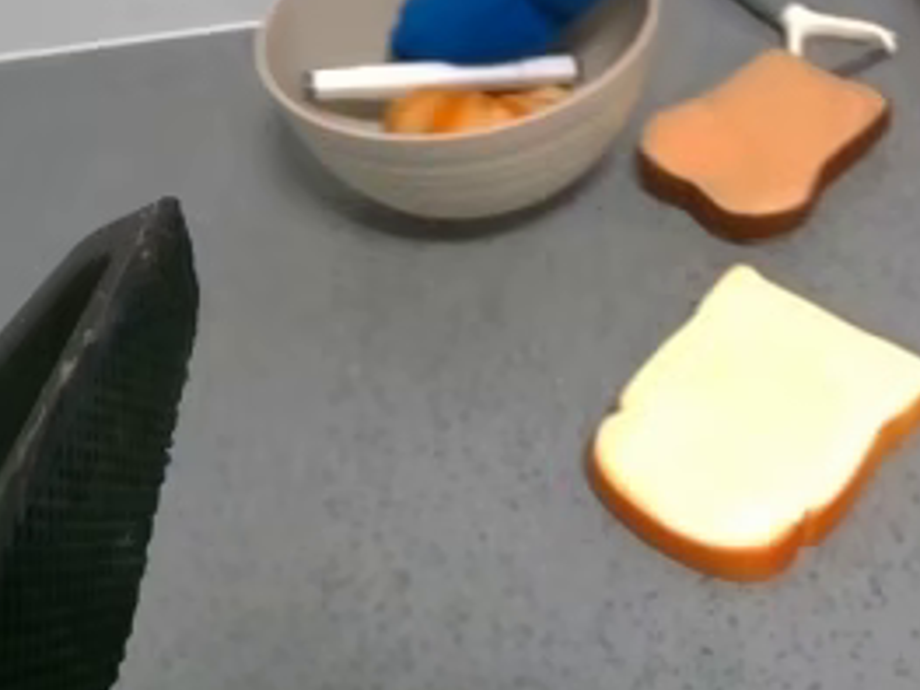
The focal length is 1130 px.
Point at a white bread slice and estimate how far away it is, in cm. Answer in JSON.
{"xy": [774, 397], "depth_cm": 47.3}
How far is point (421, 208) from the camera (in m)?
0.548
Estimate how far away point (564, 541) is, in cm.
46.1
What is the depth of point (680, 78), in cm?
65.6
